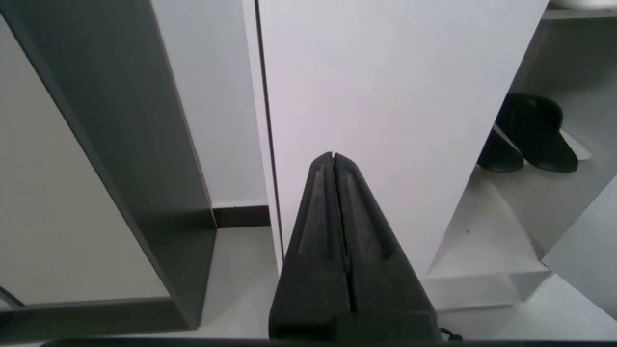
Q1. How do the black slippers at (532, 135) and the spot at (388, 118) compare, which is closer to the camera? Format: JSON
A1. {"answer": "spot at (388, 118)"}

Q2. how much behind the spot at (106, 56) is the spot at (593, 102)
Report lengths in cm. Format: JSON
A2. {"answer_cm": 11.3}

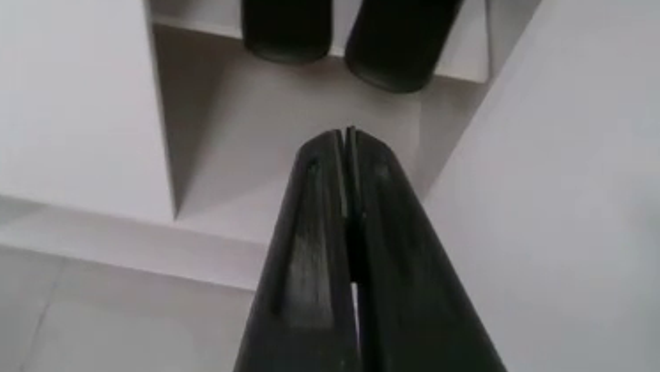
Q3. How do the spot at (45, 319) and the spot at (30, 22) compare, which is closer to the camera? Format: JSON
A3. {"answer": "spot at (30, 22)"}

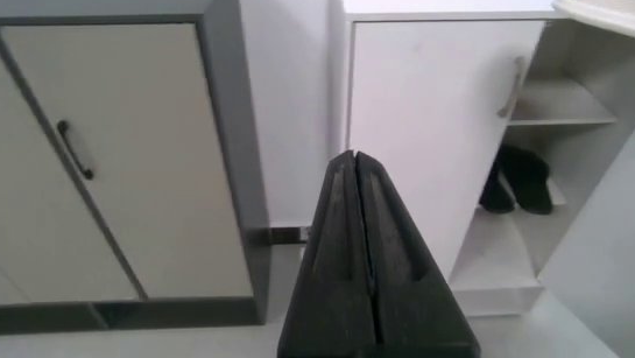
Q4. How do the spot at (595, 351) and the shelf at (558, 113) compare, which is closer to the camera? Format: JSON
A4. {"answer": "shelf at (558, 113)"}

